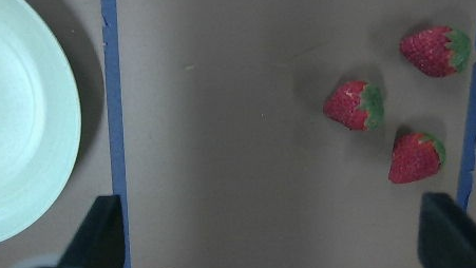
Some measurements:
> Wider than 7.4 centimetres? I mean the sharp strawberry at (x=419, y=154).
[a] Yes [b] No
b
